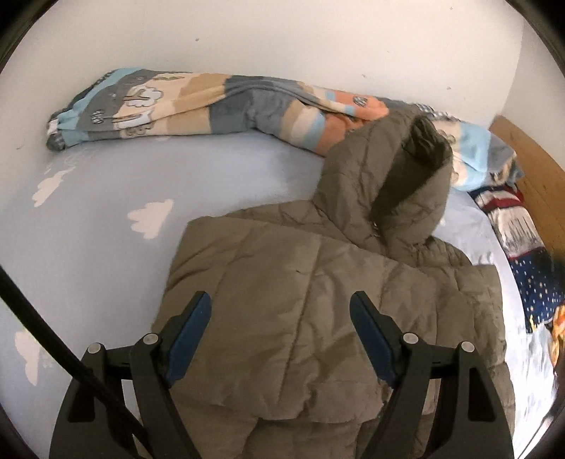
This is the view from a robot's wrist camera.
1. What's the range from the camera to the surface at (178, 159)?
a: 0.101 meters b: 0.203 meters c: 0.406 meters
c
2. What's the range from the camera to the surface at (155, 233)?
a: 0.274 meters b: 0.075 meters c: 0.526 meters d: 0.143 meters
a
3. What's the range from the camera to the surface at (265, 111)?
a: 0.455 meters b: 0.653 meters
a
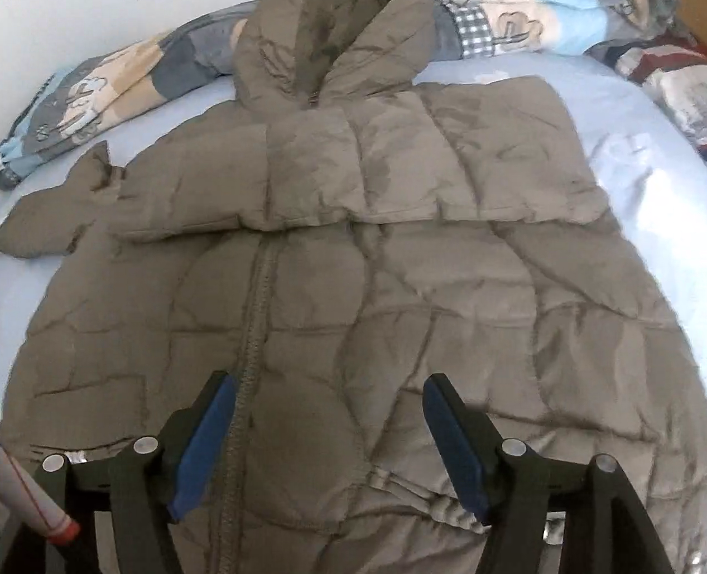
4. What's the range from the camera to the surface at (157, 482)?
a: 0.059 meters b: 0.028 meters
a
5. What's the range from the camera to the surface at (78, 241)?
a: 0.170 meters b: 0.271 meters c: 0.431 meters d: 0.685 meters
b
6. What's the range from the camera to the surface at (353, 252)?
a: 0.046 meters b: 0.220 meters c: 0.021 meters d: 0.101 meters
b
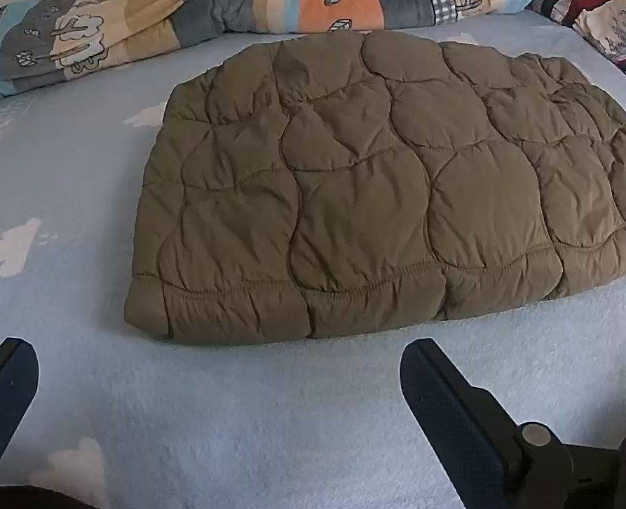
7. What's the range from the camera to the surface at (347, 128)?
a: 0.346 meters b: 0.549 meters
a
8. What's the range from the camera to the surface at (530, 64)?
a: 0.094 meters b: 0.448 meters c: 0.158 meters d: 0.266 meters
b
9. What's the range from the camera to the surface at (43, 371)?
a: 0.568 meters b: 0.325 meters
b
